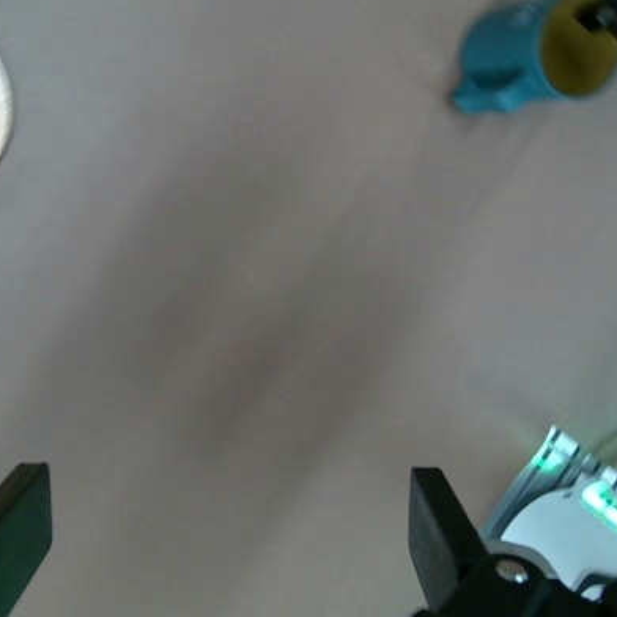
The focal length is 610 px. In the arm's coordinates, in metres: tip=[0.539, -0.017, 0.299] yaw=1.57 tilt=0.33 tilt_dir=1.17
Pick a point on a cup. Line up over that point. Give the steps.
Cup: at (529, 51)
Going straight down, the gripper lands at: (132, 250)
Offset right in the image ≈ 0.276 m
Offset up in the image ≈ 0.135 m
Image right, in the arm's axes = (cos(yaw), sin(yaw)) = (cos(1.57), sin(1.57)) = (0.001, 1.000)
Image up, in the arm's axes = (-sin(yaw), cos(yaw)) = (-1.000, 0.001)
Move = offset right × image right + offset up × image up = 0.276 × (0.001, 1.000) + 0.135 × (-1.000, 0.001) = (-0.135, 0.276) m
Target = tip + move = (0.539, -0.017) + (-0.135, 0.276) = (0.404, 0.259) m
Distance to move = √((-0.135)² + 0.276²) = 0.307 m
Already lined up (within 0.02 m)? 0.307 ≥ 0.02, so no
